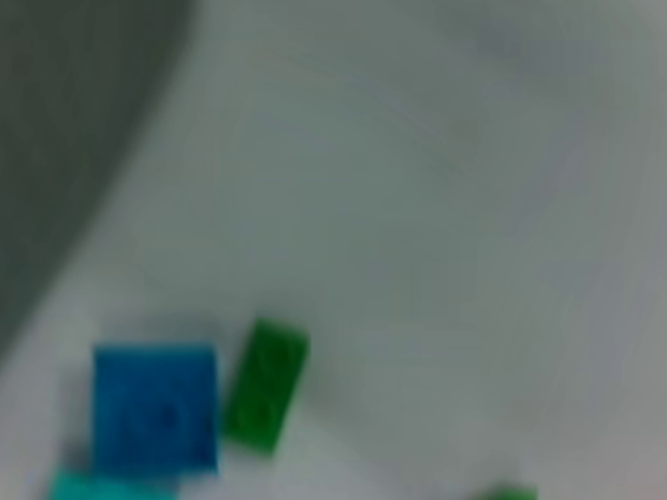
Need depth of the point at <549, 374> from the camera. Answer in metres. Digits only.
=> 0.286
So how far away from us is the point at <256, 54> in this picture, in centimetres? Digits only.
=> 30.2
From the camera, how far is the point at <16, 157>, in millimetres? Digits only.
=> 210
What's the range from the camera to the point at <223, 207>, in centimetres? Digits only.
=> 28.9
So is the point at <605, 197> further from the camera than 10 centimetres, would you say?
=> Yes.
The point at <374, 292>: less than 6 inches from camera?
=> No.
